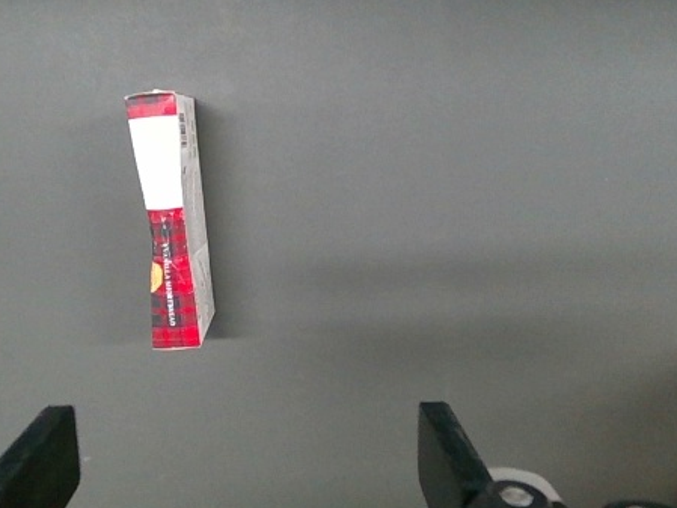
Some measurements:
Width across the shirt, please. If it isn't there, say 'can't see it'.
can't see it
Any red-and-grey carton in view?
Yep
